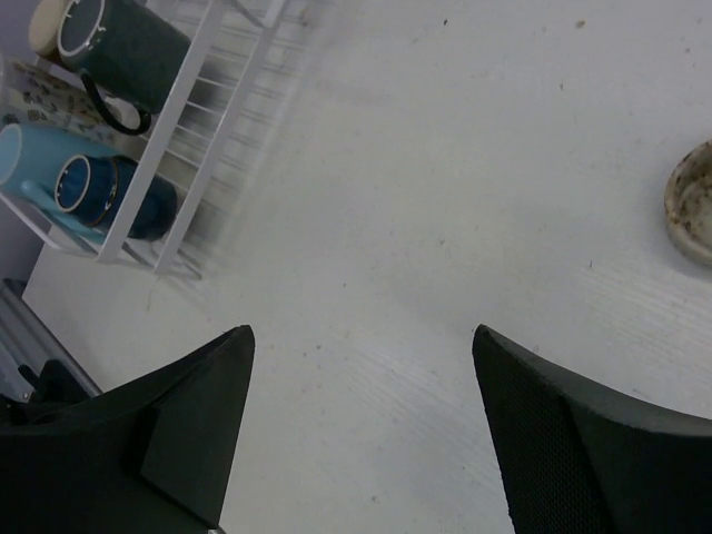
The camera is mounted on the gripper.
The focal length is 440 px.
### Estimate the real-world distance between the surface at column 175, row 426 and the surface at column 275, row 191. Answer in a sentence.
The direct distance between the surface at column 175, row 426 and the surface at column 275, row 191 works out to 348 mm.

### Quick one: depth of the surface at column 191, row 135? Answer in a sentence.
The estimated depth of the surface at column 191, row 135 from the camera is 487 mm.

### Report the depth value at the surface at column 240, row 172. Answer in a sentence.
The camera's distance to the surface at column 240, row 172 comes out to 443 mm.

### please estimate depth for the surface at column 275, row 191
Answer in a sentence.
From the viewpoint of this photo, the surface at column 275, row 191 is 416 mm away.

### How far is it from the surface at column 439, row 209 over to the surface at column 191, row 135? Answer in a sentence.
Measured point to point, the surface at column 439, row 209 and the surface at column 191, row 135 are 313 mm apart.

